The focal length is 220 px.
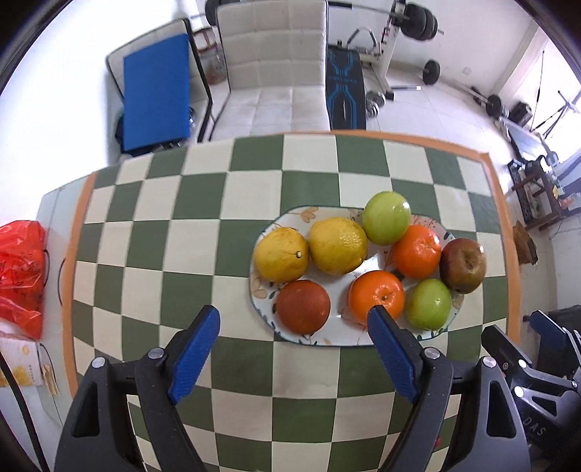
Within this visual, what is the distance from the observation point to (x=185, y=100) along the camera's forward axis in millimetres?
596

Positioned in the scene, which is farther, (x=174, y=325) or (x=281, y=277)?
(x=174, y=325)

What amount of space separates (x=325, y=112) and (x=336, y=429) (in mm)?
884

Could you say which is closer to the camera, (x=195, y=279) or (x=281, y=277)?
(x=281, y=277)

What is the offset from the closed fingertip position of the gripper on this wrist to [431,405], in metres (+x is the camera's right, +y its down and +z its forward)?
(0.045, 0.016, -0.083)

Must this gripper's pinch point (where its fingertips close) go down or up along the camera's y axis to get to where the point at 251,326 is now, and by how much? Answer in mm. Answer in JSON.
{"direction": "down", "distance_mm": 63}

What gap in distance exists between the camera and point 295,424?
0.22 metres

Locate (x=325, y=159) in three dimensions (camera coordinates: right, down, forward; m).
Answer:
(0.048, -0.127, 0.308)

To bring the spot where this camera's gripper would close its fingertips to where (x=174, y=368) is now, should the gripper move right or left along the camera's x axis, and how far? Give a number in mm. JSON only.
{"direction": "left", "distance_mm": 44}

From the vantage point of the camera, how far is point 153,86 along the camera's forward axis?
0.54m

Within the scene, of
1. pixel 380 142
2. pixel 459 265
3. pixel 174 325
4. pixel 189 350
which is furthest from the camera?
pixel 380 142

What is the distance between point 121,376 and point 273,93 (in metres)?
0.96

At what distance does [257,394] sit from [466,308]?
1.037 ft

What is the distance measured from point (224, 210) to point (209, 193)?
0.04 m

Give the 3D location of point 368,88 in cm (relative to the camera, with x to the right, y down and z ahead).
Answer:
(59.0, -122.7, 134.6)

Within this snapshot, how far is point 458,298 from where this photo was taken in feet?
0.75

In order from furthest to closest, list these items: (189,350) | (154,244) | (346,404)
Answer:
(154,244)
(346,404)
(189,350)

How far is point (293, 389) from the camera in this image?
0.23 metres

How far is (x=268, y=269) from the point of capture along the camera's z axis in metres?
0.21

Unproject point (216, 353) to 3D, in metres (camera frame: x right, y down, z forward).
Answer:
(-0.095, 0.134, 0.245)

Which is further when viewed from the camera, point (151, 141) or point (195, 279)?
point (151, 141)

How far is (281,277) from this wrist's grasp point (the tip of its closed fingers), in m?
0.09

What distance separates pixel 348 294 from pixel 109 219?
0.40 m

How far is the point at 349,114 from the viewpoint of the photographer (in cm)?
109.0

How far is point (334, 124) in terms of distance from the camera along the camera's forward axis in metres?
1.09

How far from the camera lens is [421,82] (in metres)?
1.40

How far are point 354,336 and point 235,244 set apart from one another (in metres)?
0.18
